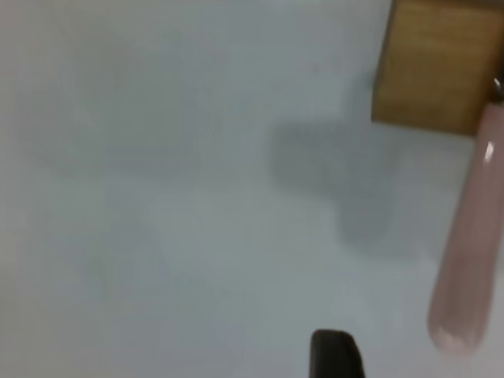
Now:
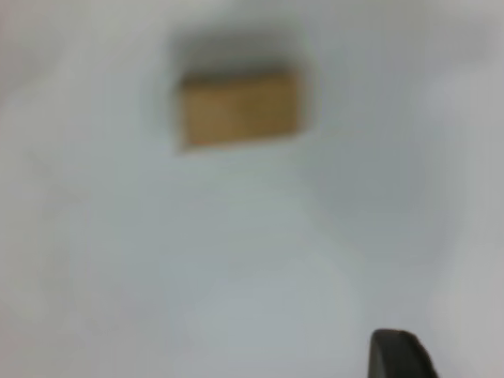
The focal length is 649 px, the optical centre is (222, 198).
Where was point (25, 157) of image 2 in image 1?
[91, 72]
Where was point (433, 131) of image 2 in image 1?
out of view
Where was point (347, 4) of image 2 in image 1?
out of view
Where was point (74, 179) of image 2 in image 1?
[159, 128]
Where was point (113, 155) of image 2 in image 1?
[233, 106]
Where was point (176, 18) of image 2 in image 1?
out of view
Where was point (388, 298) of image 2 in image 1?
out of view
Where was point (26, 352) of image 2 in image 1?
[30, 359]
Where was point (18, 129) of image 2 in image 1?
[91, 20]
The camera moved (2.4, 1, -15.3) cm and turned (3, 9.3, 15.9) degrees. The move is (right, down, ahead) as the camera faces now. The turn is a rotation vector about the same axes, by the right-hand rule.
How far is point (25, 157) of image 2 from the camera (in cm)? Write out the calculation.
In image 1: (91, 72)
Lens distortion: small
With the camera's turn undone = (91, 72) rotated by (-3, -9.3, -15.9) degrees = (-47, 158)
Parallax in x = -47 - 25 = -72 px
Pixels from centre = -47 - 222 = -269 px
Depth = (focal length × move right - pixels from centre × move ahead) / parallax = (649 × 2.4 - (-269) × (-15.3)) / (-72) = (1557.6 - 4115.7) / (-72) = -2558.1 / (-72) = 35.5 cm
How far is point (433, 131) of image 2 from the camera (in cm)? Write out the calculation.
In image 1: out of view, so can't triangulate
Depth by eye ≈ 35.5 cm
